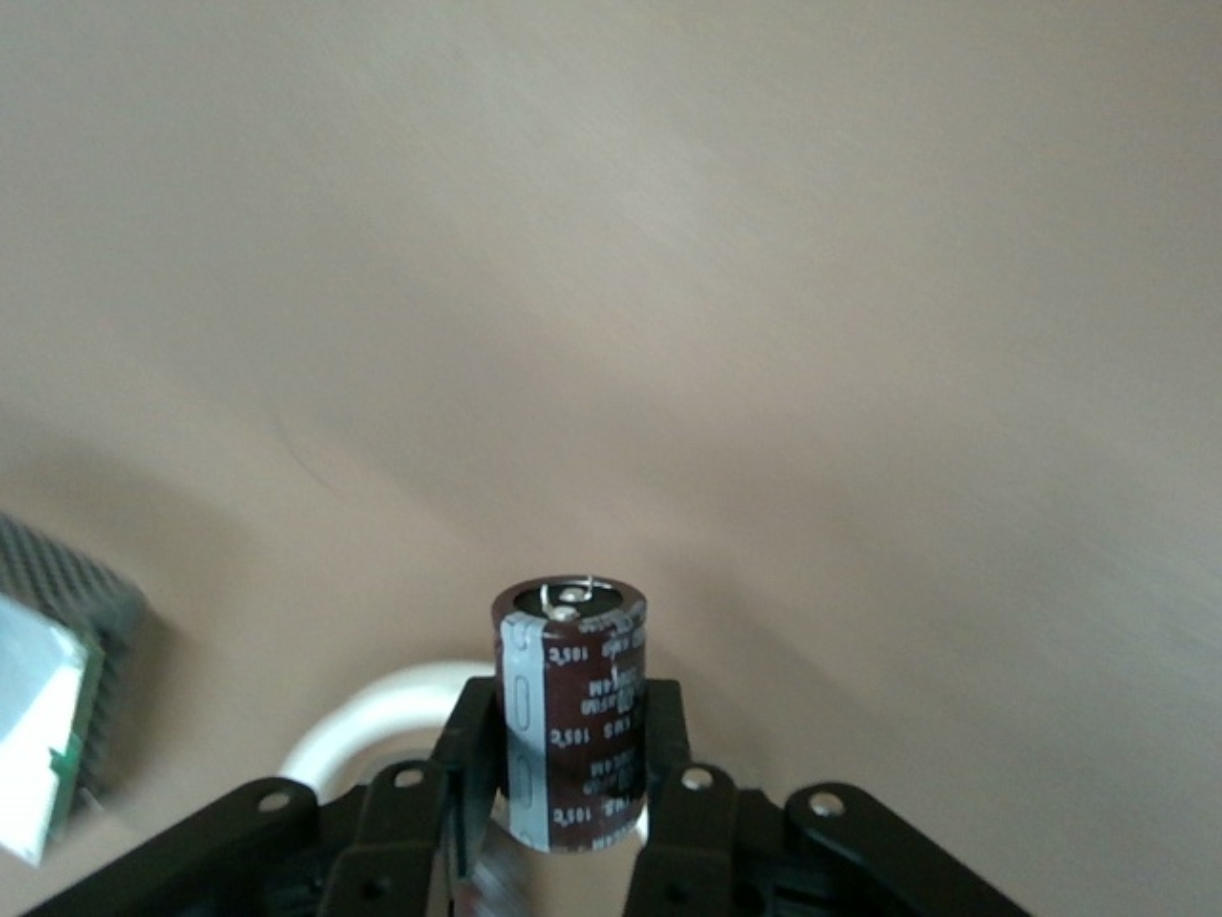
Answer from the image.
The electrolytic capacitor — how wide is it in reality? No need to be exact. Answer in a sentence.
It's about 0.03 meters across.
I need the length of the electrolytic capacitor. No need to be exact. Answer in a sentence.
I'd guess 0.05 meters.
